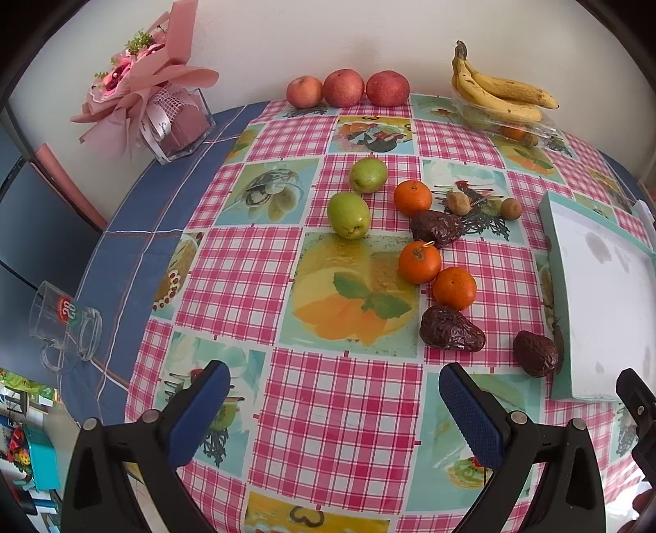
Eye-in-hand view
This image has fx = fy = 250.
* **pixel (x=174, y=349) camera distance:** 8.4 inches
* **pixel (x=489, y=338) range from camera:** 7.0 inches
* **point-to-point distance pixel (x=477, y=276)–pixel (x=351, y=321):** 4.8 inches
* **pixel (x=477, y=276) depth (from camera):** 7.9 inches
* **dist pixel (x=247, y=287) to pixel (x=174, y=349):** 4.0 inches
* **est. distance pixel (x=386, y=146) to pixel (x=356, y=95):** 6.1 inches
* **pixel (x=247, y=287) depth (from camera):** 9.1 inches
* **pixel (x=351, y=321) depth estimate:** 8.0 inches
